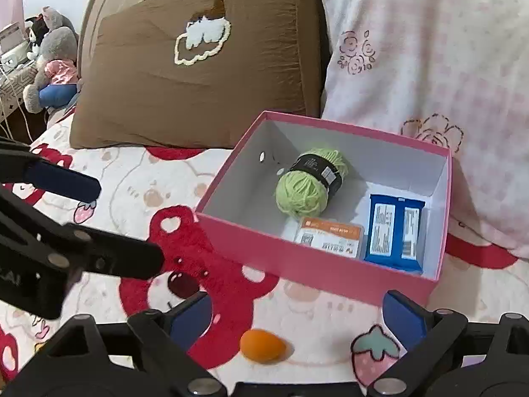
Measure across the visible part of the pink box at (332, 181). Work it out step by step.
Real size ≈ 22.8 cm
Edge pixels: (307, 285), (347, 124)
Size in pixels = √((347 − 307)² + (285 − 124)²) = 166 px
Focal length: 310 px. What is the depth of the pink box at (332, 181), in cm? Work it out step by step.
Depth = focal length × real size ÷ size in pixels = 310 × 22.8 ÷ 166 = 42.6 cm
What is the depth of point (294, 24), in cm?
41.6
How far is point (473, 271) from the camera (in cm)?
39.1
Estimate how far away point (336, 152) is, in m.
0.466
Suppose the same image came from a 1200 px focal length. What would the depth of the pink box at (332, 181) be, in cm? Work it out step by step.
Depth = focal length × real size ÷ size in pixels = 1200 × 22.8 ÷ 166 = 164.8 cm
